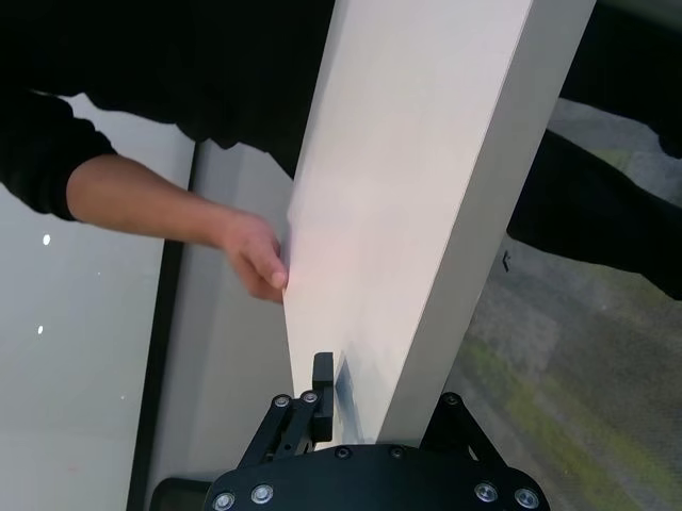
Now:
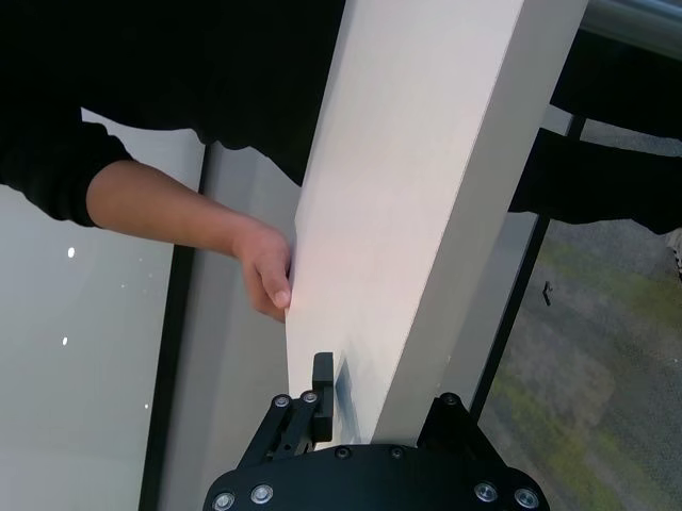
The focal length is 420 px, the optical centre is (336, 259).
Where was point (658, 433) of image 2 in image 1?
[591, 368]
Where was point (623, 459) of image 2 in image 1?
[565, 394]
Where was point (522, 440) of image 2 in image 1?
[484, 391]
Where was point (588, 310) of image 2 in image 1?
[539, 272]
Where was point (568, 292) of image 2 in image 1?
[523, 258]
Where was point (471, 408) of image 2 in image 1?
hidden
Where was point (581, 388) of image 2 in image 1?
[533, 339]
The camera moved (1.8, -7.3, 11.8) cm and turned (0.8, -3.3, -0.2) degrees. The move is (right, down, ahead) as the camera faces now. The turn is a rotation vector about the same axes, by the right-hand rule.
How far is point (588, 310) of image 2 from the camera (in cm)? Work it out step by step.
In image 1: (539, 272)
Lens distortion: small
With the camera's turn undone = (539, 272) rotated by (-0.8, 3.3, 0.2) degrees = (570, 279)
Parallax in y = 279 − 310 = -31 px
Pixels from centre = 279 − 259 = 20 px
Depth = (focal length × move down − pixels from centre × move ahead) ÷ parallax = (420 × (-7.3) − 20 × 11.8) ÷ (-31) = (-3066 − 236) ÷ (-31) = -3302 ÷ (-31) = 106.5 cm
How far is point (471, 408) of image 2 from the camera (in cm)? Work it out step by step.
In image 1: hidden, so can't triangulate
Depth by eye ≈ 143.1 cm
